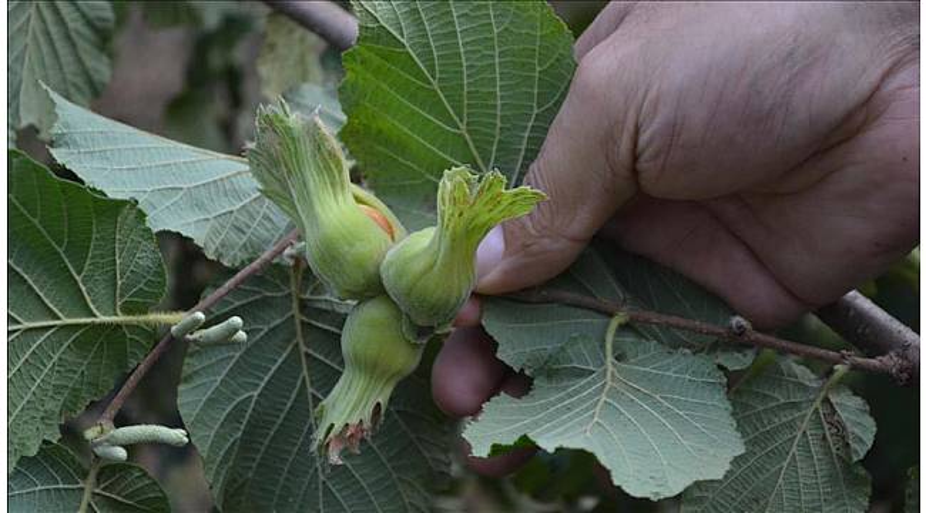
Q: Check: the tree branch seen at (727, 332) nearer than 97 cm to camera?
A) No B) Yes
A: B
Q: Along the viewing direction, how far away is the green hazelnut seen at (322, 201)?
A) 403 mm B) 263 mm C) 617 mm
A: A
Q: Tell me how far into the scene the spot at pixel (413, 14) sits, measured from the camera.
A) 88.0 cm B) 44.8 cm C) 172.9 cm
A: B
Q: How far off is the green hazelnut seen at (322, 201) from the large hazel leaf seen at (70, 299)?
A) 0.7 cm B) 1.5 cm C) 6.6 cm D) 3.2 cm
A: C
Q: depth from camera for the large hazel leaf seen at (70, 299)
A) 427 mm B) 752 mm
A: A
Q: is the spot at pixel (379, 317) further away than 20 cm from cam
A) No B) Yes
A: B
